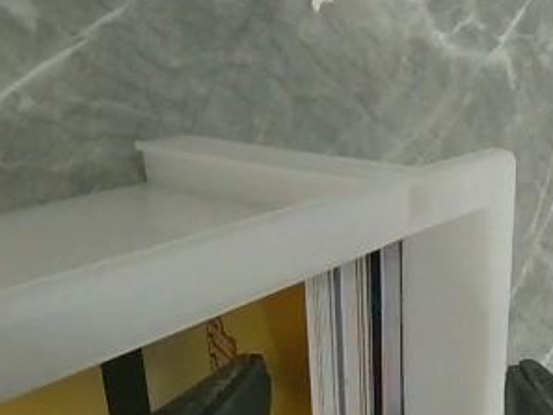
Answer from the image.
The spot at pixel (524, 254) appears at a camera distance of 13 in.
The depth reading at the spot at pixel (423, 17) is 10 in.
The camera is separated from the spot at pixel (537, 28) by 12 in.
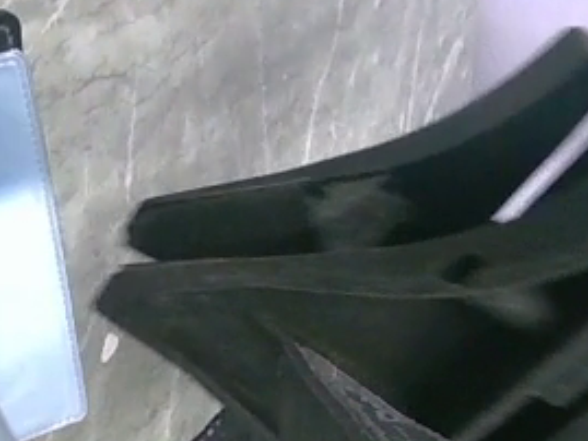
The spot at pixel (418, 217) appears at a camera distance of 9 in.
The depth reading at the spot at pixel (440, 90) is 23 in.
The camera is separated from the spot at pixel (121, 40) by 10 in.
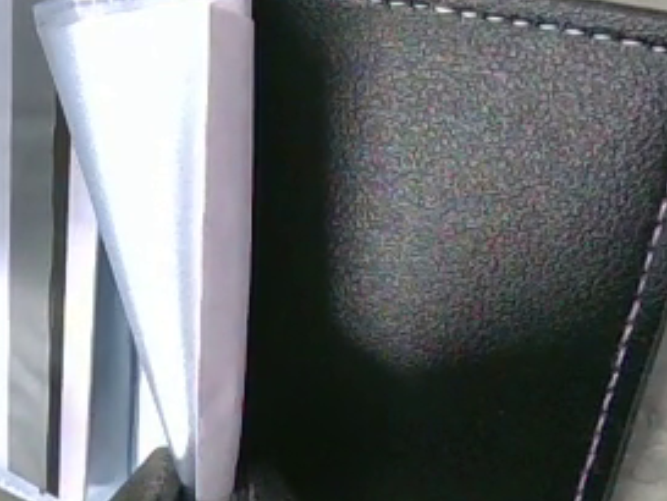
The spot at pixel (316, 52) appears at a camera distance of 5 in.
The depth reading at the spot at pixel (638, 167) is 4 in.
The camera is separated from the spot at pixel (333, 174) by 5 in.
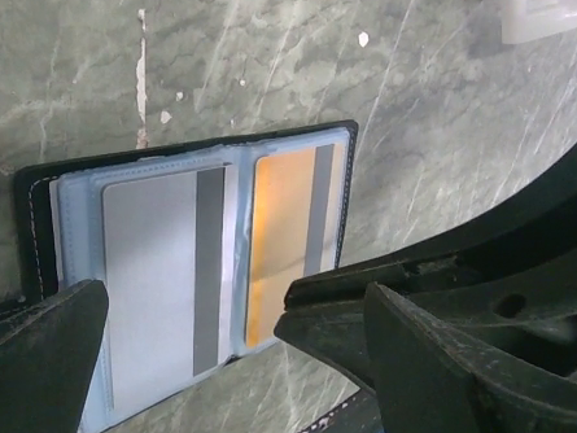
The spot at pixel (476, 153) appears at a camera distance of 15 in.
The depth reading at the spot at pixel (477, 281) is 7 in.
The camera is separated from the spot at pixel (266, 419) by 11 in.
